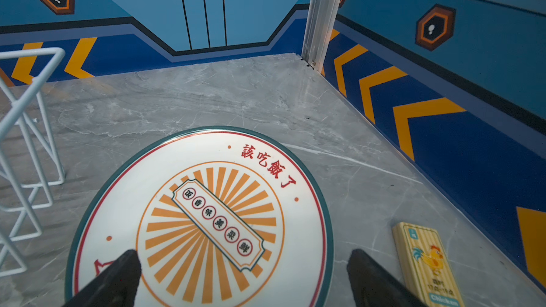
After a 10cm push forward along its pointing axis, is the end effector still shy of the plate at (208, 225)?
no
I'm aiming for the plate at (208, 225): left or right from here?
left
what in-plane offset gets the end effector aligned with the card at (429, 269) in the wrist cam view
right: 14cm / down: 6cm
